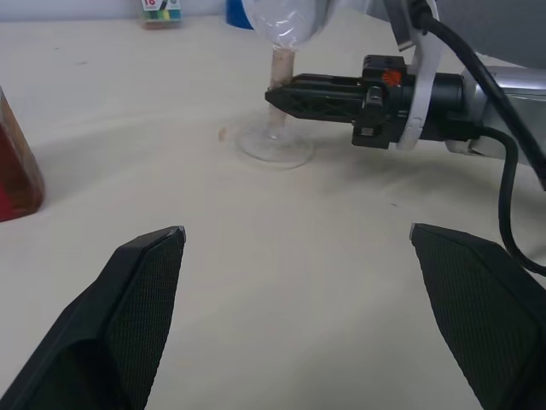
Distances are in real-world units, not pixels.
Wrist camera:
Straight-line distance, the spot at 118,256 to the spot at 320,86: 21.1 centimeters.
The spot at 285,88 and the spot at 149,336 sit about 21.7 centimeters from each other.
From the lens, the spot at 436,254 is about 8.9 centimeters away.
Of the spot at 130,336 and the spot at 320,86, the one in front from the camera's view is the spot at 130,336.
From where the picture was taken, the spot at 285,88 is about 25.3 centimeters away.
